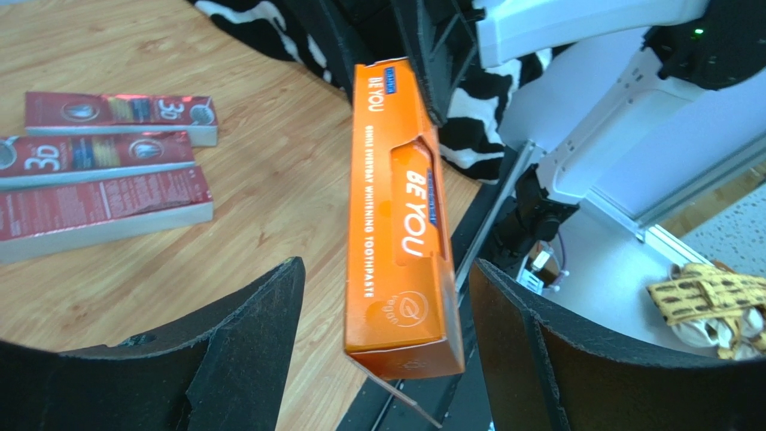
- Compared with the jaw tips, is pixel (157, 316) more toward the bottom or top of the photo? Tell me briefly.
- Pixel (157, 316) is closer to the bottom edge than the jaw tips.
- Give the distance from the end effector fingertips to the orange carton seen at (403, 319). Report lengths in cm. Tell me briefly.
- Distance from the fingertips to the orange carton: 3.7 centimeters.
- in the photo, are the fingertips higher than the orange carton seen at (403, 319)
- Yes.
